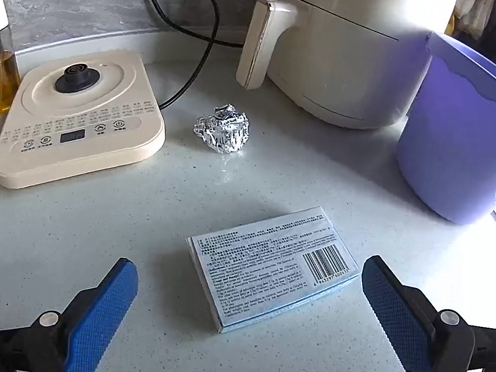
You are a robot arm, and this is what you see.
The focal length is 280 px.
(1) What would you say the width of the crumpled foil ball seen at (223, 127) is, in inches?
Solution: 1.7 inches
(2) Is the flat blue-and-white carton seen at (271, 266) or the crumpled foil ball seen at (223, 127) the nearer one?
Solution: the flat blue-and-white carton
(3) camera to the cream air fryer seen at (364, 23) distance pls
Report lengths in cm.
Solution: 24.0 centimeters
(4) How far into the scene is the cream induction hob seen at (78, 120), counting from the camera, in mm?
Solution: 231 millimeters
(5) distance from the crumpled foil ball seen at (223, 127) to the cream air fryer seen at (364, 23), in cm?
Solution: 18.0 centimeters
